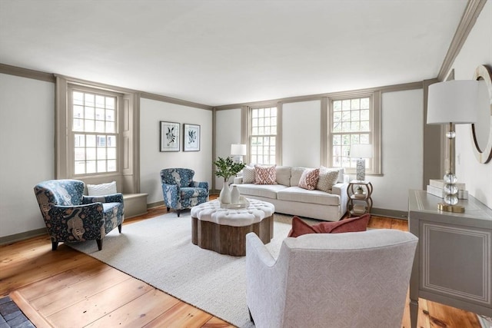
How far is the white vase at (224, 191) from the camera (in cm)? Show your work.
Endpoints: (225, 180), (225, 204)
Physical size ≈ 32.9 cm
Apparent size = 204 - 180 = 24 px
Focal length ≈ 250 px
Distance from the camera = focal length * physical size / apparent size = 250 * 32.9 / 24 = 342.7 cm
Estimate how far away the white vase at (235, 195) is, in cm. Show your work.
Endpoints: (235, 185), (235, 204)
Physical size ≈ 25.9 cm
Apparent size = 204 - 185 = 19 px
Distance from the camera = focal length * physical size / apparent size = 250 * 25.9 / 19 = 340.8 cm
